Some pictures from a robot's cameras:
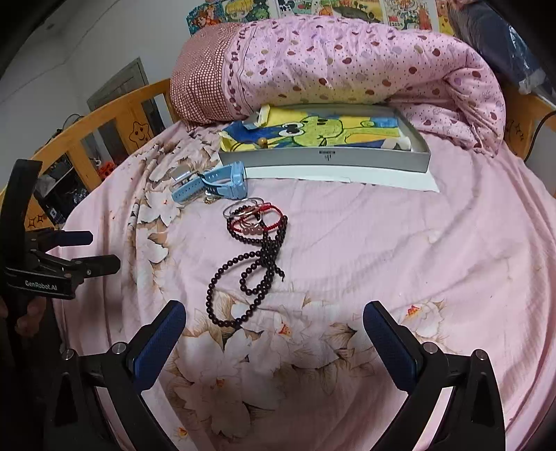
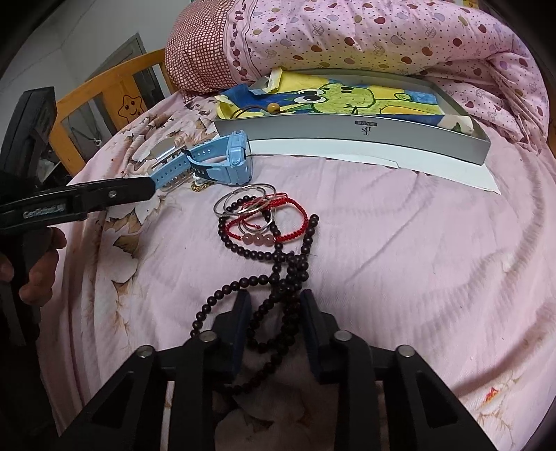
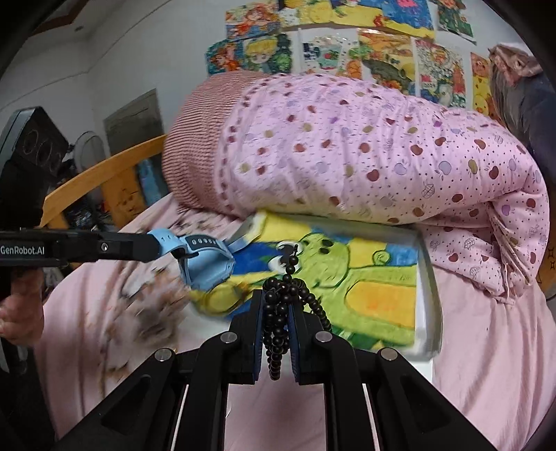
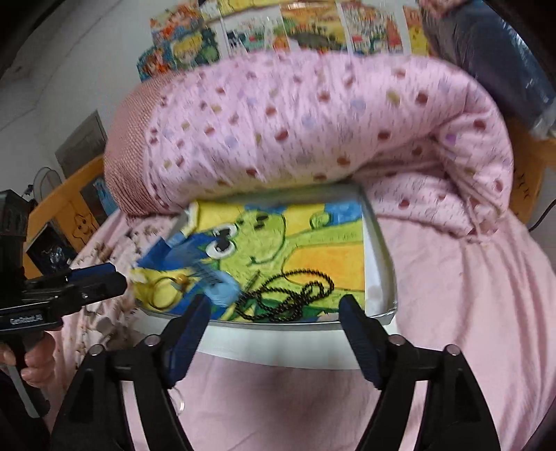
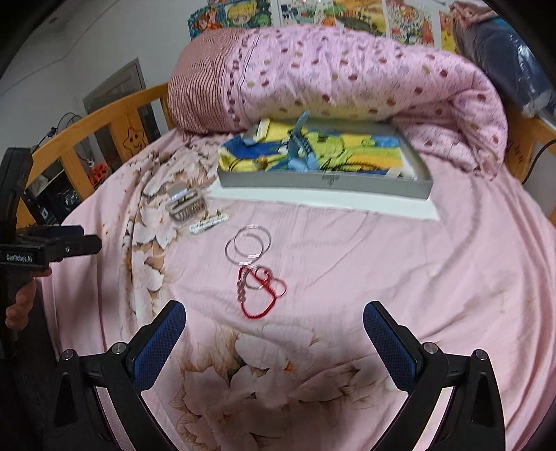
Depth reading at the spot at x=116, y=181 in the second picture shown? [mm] 112
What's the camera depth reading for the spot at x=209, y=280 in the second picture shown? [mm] 136
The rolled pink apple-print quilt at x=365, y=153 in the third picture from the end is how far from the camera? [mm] 276
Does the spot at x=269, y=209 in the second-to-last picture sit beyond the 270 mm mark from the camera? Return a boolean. True
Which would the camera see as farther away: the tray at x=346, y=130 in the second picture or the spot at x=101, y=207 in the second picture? tray at x=346, y=130 in the second picture
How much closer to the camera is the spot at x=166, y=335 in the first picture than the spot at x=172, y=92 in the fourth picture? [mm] 278
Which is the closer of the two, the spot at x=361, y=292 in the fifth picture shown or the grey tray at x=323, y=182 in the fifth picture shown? spot at x=361, y=292 in the fifth picture shown
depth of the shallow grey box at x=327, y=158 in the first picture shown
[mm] 291
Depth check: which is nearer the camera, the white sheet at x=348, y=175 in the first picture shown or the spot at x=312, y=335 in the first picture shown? spot at x=312, y=335 in the first picture shown
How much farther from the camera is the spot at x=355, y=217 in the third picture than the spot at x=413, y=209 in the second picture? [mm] 193
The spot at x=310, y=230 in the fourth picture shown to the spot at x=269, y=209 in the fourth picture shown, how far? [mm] 101
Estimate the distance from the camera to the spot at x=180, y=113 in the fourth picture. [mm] 344
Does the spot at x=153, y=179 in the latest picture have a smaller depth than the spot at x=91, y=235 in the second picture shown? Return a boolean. False
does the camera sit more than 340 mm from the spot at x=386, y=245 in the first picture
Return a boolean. False
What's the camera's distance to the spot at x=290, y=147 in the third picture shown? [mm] 329
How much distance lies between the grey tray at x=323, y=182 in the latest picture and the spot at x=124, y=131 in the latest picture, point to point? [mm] 590
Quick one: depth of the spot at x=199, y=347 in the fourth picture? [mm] 230
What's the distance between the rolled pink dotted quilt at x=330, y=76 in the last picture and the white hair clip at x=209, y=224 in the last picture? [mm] 368
